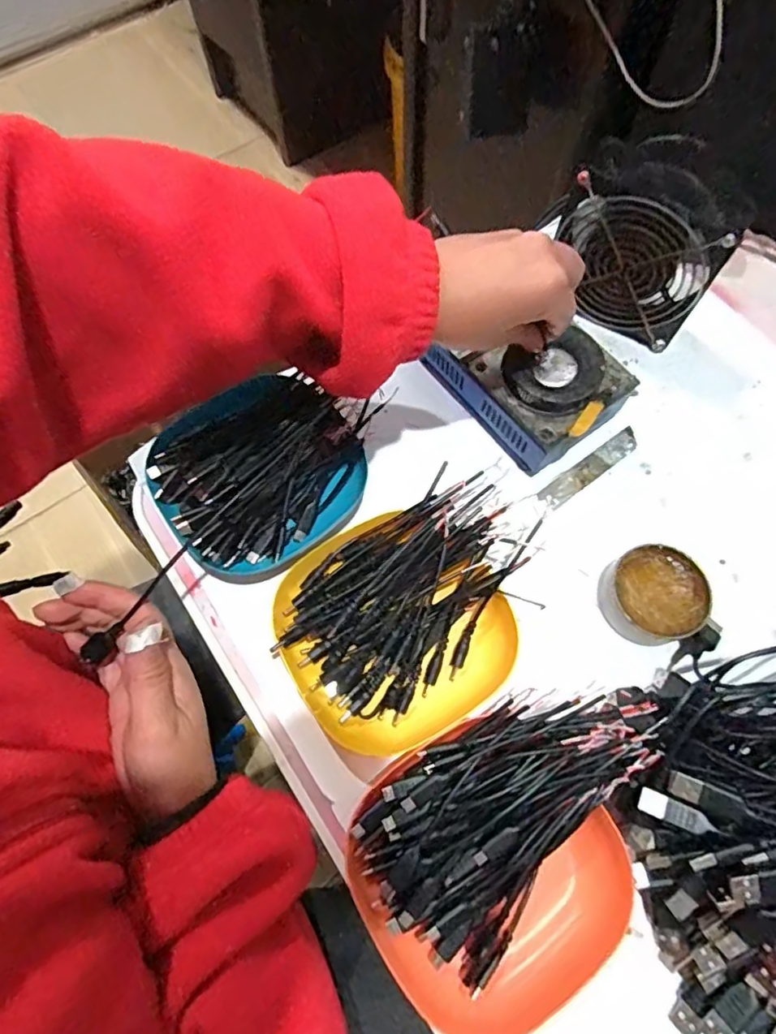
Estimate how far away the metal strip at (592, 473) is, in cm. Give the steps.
Edges: (542, 503), (634, 435)
Actual size: about 8.7 cm
Size in pixels = sqrt((634 - 542)^2 + (503 - 435)^2) = 114 px
Focal length: about 570 px
Depth = focal length * actual size / size in pixels = 570 * 8.7 / 114 = 43.5 cm
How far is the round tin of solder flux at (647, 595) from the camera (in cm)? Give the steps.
Edges: (596, 595), (711, 595)
Actual size: about 7.8 cm
Size in pixels = 711 - 596 = 115 px
Depth = focal length * actual size / size in pixels = 570 * 7.8 / 115 = 38.7 cm
